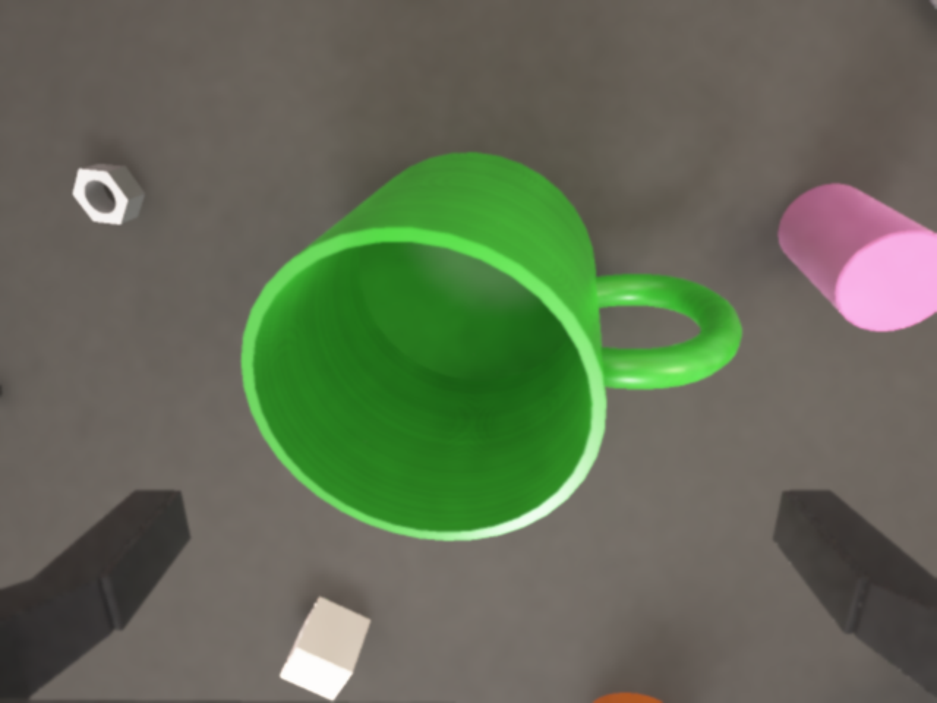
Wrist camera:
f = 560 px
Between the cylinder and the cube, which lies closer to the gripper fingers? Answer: The cylinder
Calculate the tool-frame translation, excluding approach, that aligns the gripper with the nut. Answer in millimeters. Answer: Left by 146mm, up by 43mm
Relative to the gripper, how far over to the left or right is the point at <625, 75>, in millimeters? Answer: Right by 44mm
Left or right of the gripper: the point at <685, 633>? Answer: Right
